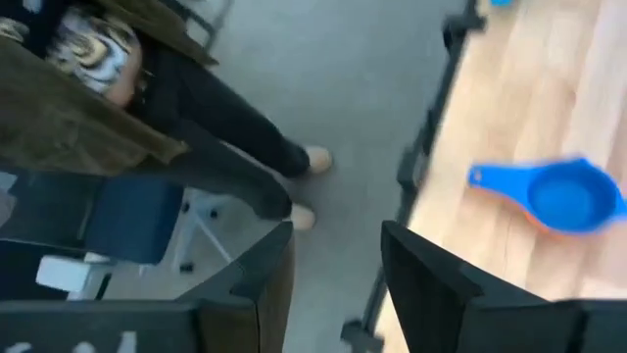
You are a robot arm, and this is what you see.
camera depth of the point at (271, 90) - 1.8 meters
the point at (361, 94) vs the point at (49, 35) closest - the point at (49, 35)
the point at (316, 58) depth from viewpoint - 1.7 meters
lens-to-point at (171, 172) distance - 0.8 meters
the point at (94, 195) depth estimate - 1.4 meters
